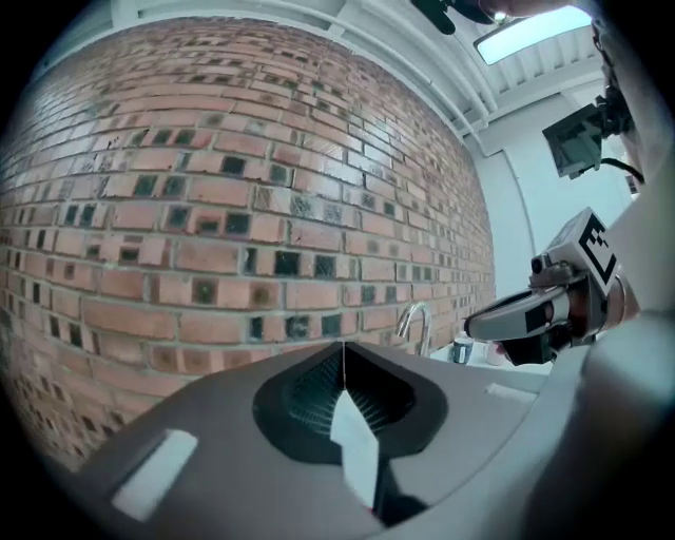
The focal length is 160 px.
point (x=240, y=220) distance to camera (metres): 0.256
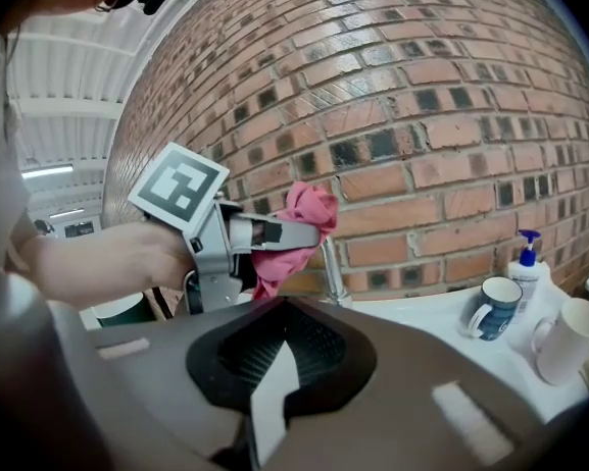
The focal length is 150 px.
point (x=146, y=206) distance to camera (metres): 0.084
